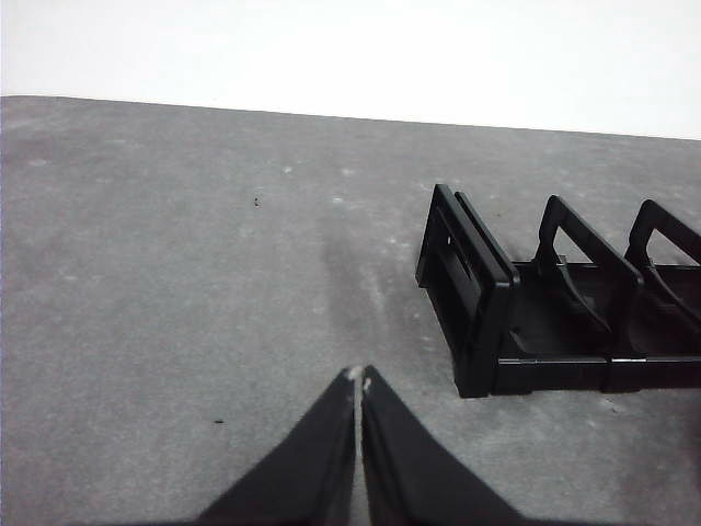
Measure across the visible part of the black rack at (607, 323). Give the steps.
Physical size ≈ 12.8 cm
Opposite edges: (558, 197), (558, 388)
Apparent size = 388 - 197 = 191 px
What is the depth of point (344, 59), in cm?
66.4
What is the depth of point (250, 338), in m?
0.31
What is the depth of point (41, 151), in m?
0.51
